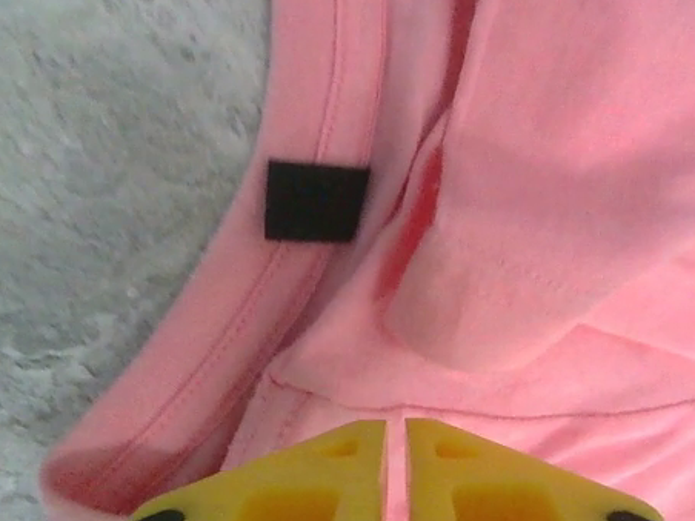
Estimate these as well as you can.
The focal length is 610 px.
- Given the black tag located at (317, 200) and point (632, 464), return the one closer to the camera.
= black tag located at (317, 200)
- Which sits closer to the camera, point (429, 447) or point (11, 320), in this frame?
= point (429, 447)
- Point (646, 314): more than 300 millimeters from the lens or not? Yes or no?
= No
- What's the depth to point (362, 240)? Give it in mm. Roughly is fine. Digits only.
= 124
